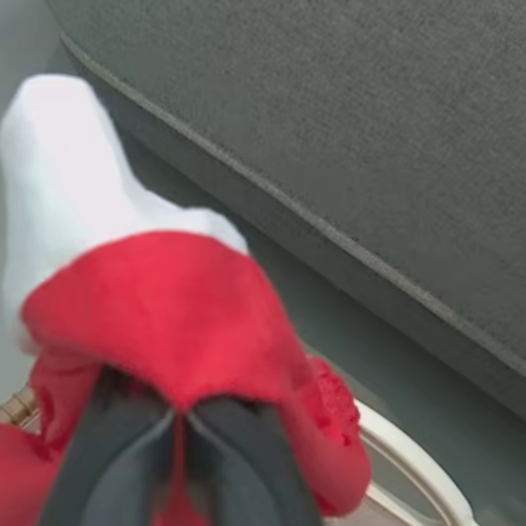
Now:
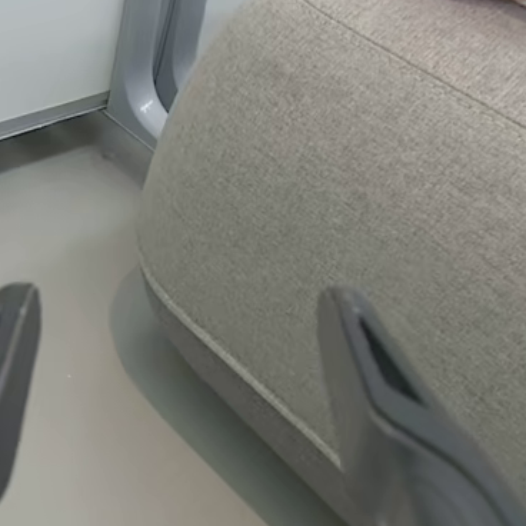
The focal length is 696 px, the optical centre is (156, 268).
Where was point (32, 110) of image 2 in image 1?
out of view
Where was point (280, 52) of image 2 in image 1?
out of view
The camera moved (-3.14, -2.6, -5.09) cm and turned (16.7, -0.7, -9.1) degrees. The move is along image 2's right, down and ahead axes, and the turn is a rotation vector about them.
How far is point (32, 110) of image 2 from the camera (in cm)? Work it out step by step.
Match in image 1: out of view, so can't triangulate
Depth by eye: about 67.1 cm
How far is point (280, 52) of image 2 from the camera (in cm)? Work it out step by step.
Match in image 1: out of view, so can't triangulate
Depth by eye: about 37.2 cm
